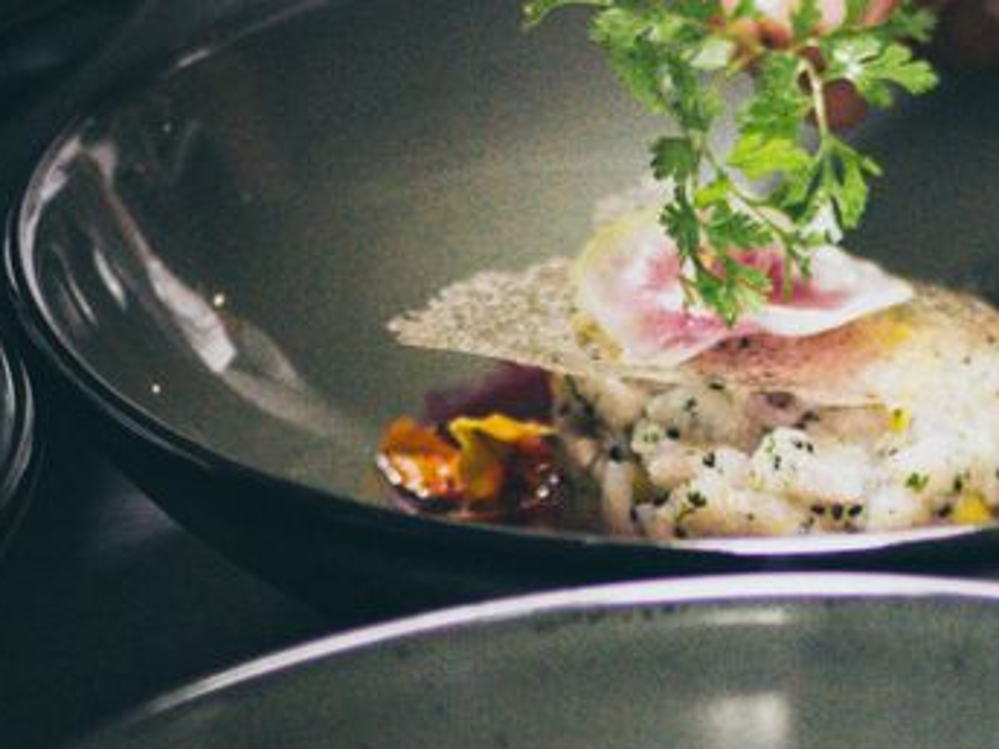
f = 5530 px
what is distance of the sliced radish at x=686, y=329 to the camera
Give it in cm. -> The depth is 77.8 centimetres.
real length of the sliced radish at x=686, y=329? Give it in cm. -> It's about 4.8 centimetres long.
